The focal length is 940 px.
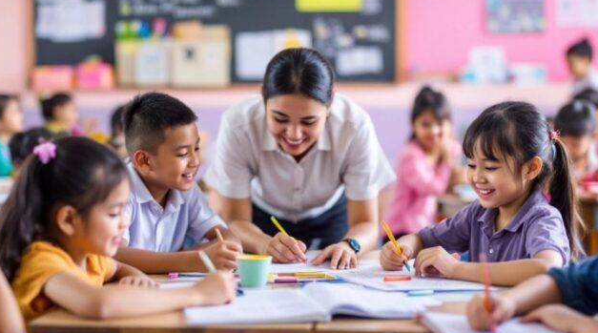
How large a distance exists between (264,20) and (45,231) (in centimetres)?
469

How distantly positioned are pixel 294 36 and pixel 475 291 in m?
4.66

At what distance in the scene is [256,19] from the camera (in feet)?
20.9

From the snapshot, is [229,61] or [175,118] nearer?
[175,118]

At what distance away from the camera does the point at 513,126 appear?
2199mm

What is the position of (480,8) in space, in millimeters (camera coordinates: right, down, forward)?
(1230, -1074, 6378)

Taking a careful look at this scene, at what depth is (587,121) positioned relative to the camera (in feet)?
14.0

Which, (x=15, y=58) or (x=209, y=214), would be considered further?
(x=15, y=58)

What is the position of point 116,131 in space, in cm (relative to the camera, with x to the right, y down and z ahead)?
(-90, -17, 463)

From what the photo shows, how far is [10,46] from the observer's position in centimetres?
646

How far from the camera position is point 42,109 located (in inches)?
232

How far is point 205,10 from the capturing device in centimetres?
643

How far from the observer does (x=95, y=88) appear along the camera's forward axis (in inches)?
250

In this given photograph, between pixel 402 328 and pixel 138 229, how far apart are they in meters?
1.02

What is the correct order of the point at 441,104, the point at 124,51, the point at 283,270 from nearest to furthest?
the point at 283,270, the point at 441,104, the point at 124,51

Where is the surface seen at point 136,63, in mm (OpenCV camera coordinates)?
(-1096, -696, 6339)

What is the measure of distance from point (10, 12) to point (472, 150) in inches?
195

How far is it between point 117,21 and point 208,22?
2.02ft

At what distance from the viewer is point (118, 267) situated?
2.04 meters

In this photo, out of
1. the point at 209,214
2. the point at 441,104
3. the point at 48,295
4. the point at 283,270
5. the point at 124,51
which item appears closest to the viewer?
the point at 48,295

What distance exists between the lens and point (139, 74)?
20.8 feet

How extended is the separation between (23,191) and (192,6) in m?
4.80
